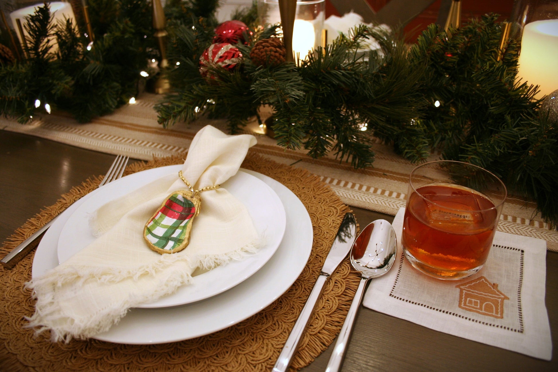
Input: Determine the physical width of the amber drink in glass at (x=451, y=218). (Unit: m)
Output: 0.085 meters
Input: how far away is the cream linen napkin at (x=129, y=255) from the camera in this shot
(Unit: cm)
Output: 40.8 centimeters
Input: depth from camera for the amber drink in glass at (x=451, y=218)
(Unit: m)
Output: 0.409 meters
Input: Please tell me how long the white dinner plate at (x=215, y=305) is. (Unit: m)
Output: 0.234 meters
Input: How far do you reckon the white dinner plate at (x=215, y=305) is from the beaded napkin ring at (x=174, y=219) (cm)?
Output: 10.0 centimeters
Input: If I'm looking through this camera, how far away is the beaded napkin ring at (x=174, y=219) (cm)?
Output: 44.4 centimeters
